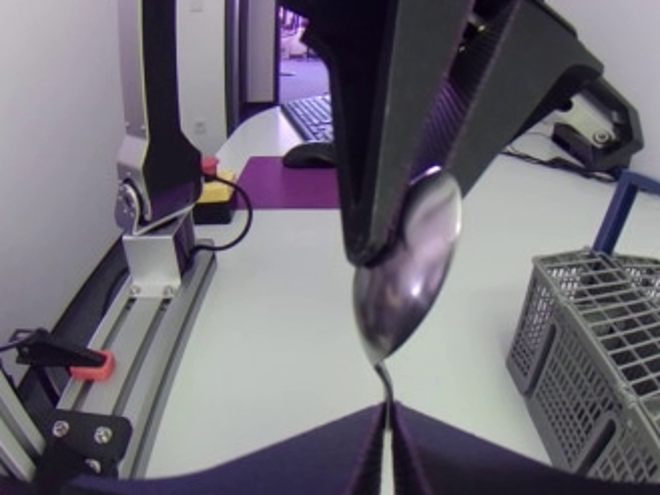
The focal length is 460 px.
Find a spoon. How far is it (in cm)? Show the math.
Pixel: (408, 265)
Edge pixels: (362, 268), (434, 298)
Size in pixels = √((434 − 362)² + (298 − 268)²) = 78 px
Actual size ≈ 1.4 cm
Depth = focal length × actual size ÷ size in pixels = 460 × 1.4 ÷ 78 = 8.3 cm
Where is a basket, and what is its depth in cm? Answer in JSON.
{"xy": [652, 367], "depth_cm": 26.6}
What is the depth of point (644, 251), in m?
0.669
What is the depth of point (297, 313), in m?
0.475
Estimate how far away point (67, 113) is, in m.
1.383
